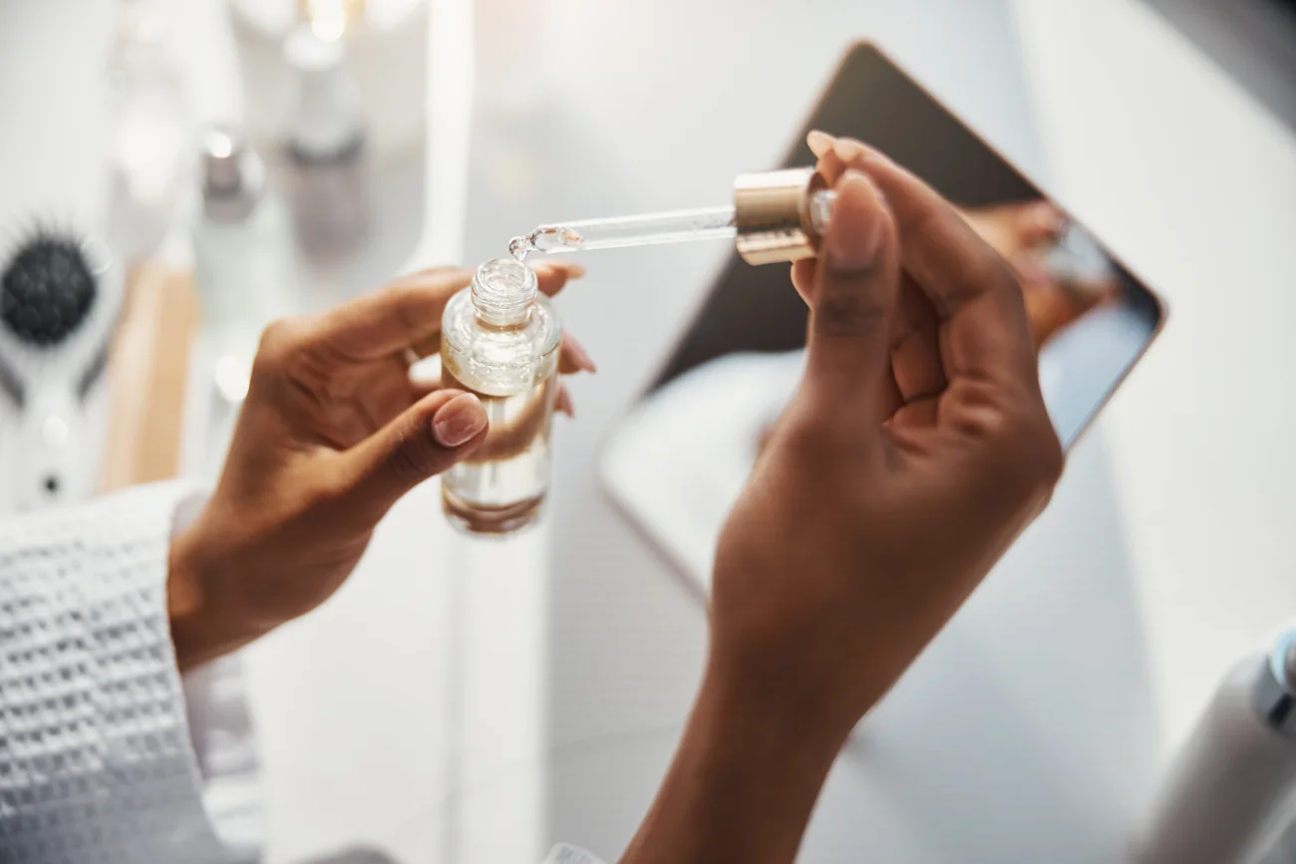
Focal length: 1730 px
> The glass pipette at pixel (698, 221) — depth? Answer in a sentence.
The glass pipette at pixel (698, 221) is at a depth of 0.46 m.
> The tablet at pixel (772, 319) — depth? Answer in a sentence.
The tablet at pixel (772, 319) is at a depth of 0.59 m.
> The gold dropper cap at pixel (777, 215) — depth? Answer in a sentence.
The gold dropper cap at pixel (777, 215) is at a depth of 0.44 m.
> The serum bottle at pixel (508, 390) — depth? Answer in a sentence.
The serum bottle at pixel (508, 390) is at a depth of 0.47 m.
> The point at (1209, 498) — depth? Answer in a sentence.
The point at (1209, 498) is at a depth of 0.59 m.
> The point at (1214, 348) — depth? Answer in a sentence.
The point at (1214, 348) is at a depth of 0.61 m.
